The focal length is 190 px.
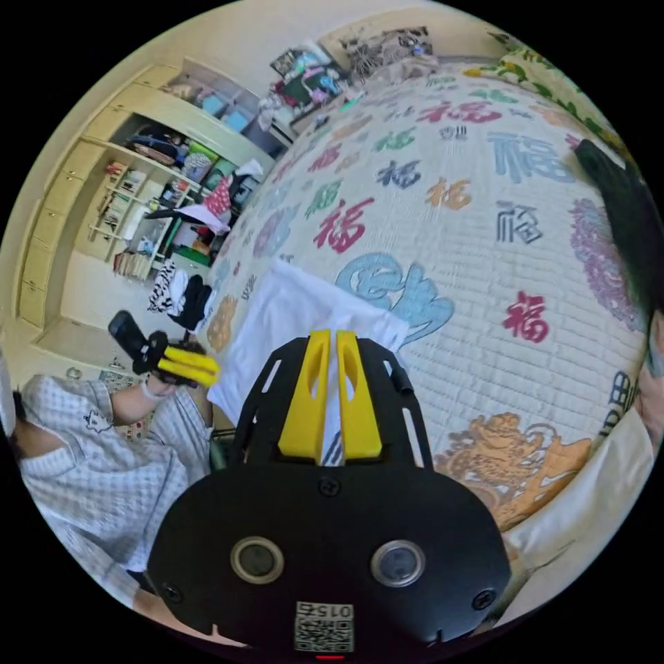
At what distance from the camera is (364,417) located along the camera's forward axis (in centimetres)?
6.9

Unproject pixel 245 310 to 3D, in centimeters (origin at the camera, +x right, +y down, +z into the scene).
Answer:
(-20.6, -6.4, 43.1)

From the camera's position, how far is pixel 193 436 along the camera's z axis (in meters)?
0.405

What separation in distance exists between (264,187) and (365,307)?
891 mm

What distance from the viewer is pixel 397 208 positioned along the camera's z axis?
231 millimetres

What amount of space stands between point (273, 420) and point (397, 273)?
0.206m

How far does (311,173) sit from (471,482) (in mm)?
693

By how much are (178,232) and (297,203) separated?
7.529 feet

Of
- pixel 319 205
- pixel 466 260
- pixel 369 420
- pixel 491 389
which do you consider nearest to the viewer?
pixel 369 420

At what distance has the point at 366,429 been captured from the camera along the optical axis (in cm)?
6.5

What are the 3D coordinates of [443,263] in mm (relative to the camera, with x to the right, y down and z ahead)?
(120, -80, 182)

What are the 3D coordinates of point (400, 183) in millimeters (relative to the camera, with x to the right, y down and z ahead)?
(106, -241, 237)

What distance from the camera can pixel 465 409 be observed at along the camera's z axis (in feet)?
0.467

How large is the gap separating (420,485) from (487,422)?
14.0cm

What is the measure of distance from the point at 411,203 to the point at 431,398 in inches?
9.80

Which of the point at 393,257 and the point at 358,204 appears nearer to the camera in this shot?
the point at 393,257

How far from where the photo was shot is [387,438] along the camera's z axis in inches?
2.42

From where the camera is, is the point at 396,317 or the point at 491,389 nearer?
the point at 491,389

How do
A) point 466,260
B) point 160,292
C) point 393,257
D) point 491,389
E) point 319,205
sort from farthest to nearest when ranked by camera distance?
point 160,292
point 319,205
point 393,257
point 466,260
point 491,389

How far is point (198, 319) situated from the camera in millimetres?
621

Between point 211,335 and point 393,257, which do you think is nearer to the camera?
point 393,257

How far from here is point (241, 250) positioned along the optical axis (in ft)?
1.879

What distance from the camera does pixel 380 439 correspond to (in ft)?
0.202
